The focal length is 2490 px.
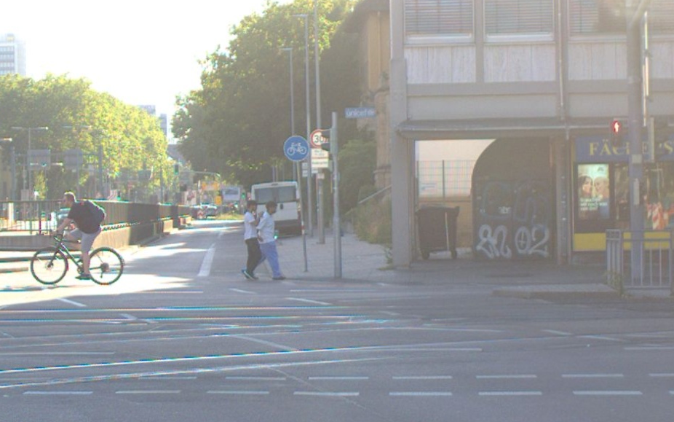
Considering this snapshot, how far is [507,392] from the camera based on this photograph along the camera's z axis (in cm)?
1950

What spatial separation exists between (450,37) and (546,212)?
5.52 metres

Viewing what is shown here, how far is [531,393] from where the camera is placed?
19133 millimetres

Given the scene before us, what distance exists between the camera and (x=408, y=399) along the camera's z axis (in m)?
18.9

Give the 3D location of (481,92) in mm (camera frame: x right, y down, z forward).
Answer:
(3198, -2602, 55471)

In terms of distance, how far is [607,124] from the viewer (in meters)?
53.4

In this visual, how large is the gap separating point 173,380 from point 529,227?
38583 mm

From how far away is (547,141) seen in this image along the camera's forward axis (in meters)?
59.9

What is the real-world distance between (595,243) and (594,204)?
870 millimetres

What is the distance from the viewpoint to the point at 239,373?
21.4 metres

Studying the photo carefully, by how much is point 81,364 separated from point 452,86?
33.4 metres

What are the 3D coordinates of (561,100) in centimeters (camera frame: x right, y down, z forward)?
(496, -242, 5543)

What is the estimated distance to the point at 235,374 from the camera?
20.9 m

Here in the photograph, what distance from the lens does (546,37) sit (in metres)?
55.4

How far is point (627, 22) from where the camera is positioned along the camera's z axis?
55.4 m

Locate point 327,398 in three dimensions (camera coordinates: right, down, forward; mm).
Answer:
(-71, 1414, 18992)

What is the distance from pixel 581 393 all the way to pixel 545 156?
40.9 m
